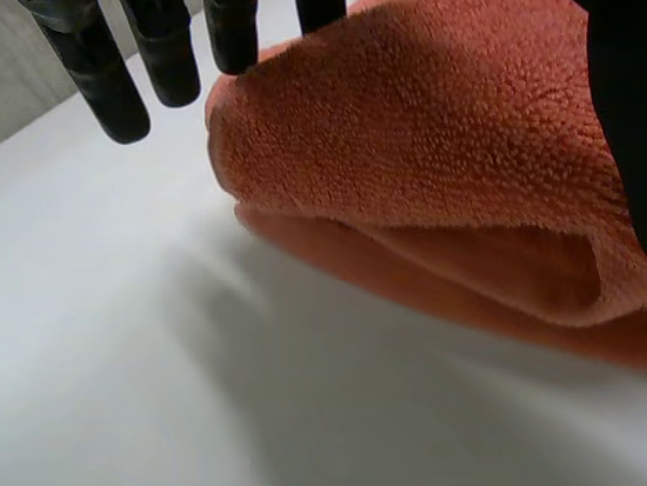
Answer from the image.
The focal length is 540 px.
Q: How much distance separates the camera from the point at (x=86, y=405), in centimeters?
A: ~19.1 cm
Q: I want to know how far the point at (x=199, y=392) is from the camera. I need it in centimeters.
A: ~17.6 cm
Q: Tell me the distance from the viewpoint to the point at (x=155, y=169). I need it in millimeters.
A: ~324 mm
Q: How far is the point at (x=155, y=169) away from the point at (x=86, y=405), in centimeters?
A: ~16.7 cm
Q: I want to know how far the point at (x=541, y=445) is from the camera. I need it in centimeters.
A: ~13.3 cm
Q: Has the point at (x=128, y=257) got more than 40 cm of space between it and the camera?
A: no
